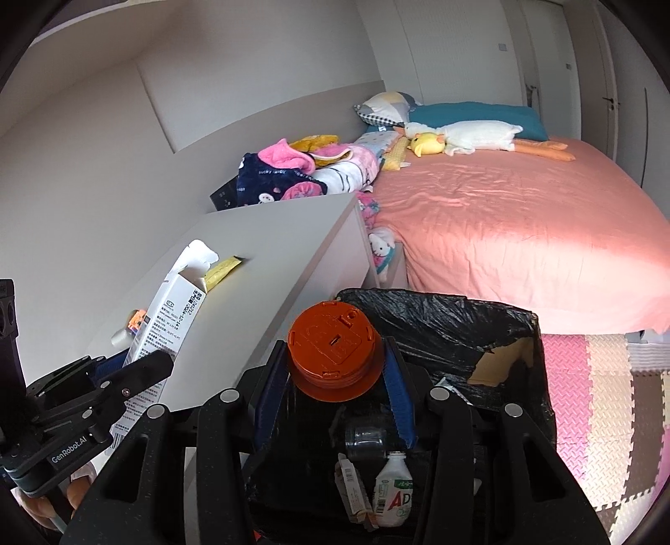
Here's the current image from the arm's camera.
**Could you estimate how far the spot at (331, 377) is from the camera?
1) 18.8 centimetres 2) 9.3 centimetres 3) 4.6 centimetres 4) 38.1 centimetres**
2

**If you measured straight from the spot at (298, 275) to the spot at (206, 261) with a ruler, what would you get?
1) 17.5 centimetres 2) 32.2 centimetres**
1

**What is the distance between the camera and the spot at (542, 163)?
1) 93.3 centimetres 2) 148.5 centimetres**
1

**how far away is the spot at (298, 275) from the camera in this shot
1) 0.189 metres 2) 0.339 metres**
2

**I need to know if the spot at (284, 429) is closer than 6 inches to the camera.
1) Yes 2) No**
2

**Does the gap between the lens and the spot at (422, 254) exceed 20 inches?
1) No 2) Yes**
2

